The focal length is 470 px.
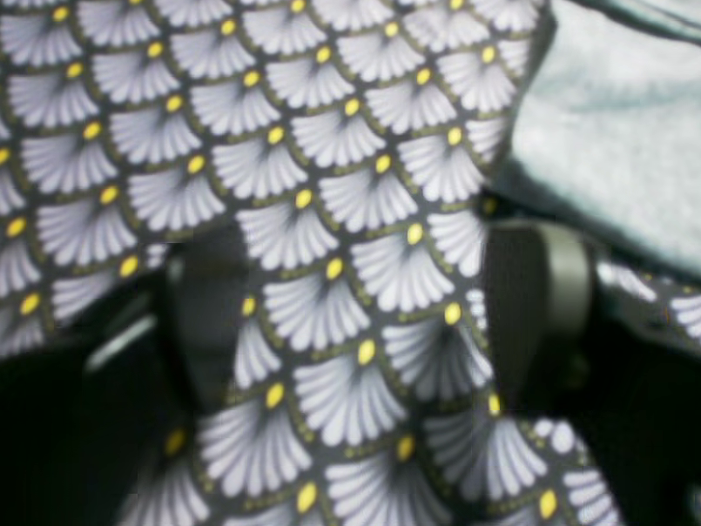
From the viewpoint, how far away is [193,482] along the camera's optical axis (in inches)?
4.95

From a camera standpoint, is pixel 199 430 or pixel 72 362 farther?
pixel 199 430

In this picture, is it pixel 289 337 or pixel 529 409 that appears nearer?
pixel 529 409

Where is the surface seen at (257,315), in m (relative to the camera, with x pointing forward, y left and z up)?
(0.145, 0.028, -0.016)

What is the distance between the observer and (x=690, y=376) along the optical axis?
0.06 m

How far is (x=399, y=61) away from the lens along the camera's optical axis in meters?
0.18

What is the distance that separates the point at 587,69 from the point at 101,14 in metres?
0.18

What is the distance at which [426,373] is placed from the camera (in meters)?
0.14

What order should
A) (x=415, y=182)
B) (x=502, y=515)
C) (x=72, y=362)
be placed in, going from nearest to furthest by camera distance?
(x=72, y=362), (x=502, y=515), (x=415, y=182)

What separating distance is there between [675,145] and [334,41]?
12.7 cm

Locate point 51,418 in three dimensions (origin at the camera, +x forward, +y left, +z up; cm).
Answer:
(6.2, 3.9, -2.0)

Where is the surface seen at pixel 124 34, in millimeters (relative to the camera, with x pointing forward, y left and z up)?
(190, 87, 88)

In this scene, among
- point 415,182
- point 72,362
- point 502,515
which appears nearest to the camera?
point 72,362

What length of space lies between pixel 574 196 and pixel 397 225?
0.180 ft

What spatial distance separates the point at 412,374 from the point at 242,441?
5.1 cm

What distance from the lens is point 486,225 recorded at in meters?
0.15

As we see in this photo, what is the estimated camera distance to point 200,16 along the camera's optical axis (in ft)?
0.63

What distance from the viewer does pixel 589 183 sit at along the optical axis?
5.66 inches

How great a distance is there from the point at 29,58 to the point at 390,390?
182 millimetres

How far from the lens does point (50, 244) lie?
0.16 metres

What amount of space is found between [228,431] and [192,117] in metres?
0.11

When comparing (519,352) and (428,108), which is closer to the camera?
(519,352)

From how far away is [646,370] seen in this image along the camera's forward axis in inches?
2.65
